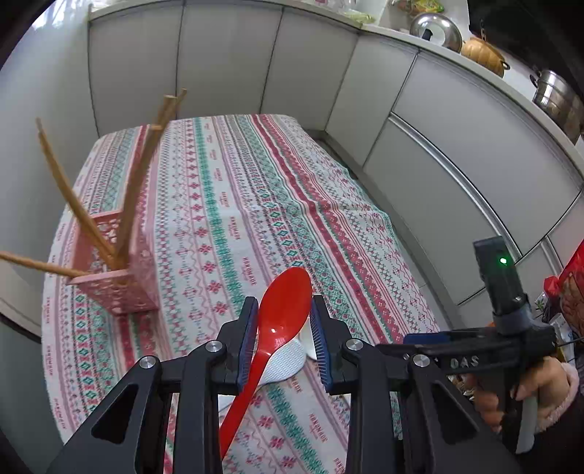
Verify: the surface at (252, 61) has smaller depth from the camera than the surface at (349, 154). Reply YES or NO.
YES.
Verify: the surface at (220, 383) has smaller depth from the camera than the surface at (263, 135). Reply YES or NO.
YES.
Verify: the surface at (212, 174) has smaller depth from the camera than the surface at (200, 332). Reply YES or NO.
NO.
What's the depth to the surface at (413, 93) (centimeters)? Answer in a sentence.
I'd say 60.0 cm.
